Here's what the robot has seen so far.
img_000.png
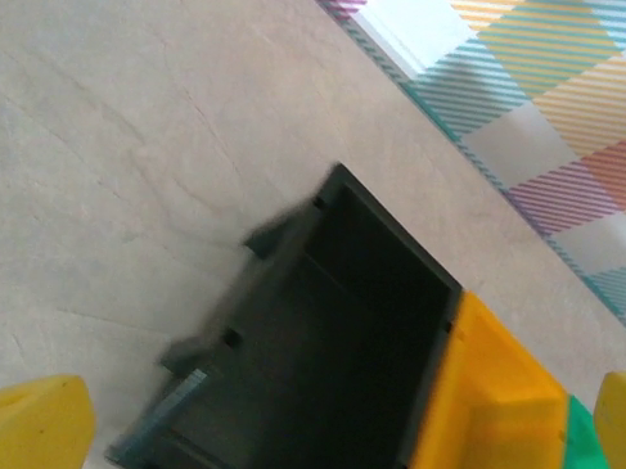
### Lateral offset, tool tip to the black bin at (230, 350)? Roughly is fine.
Left by 49 millimeters

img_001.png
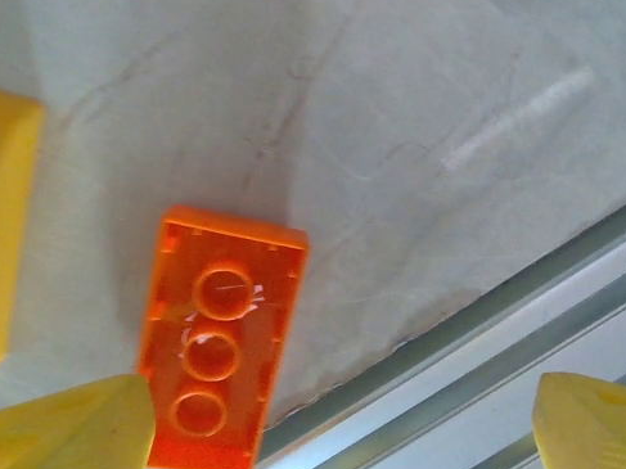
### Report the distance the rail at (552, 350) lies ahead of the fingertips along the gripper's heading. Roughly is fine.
40 millimeters

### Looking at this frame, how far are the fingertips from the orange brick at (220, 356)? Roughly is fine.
37 millimeters

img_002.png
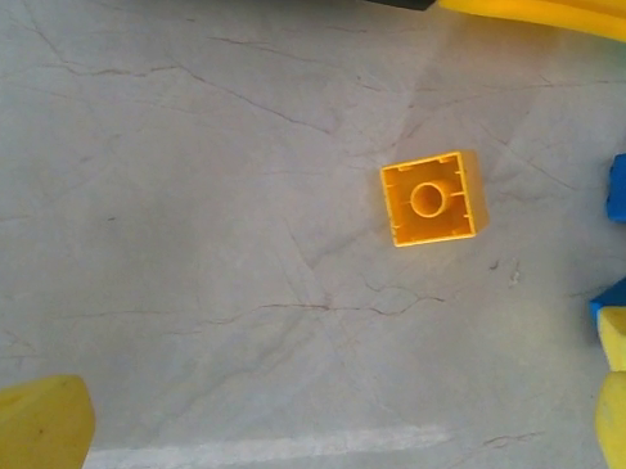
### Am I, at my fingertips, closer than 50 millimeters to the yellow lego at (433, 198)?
No

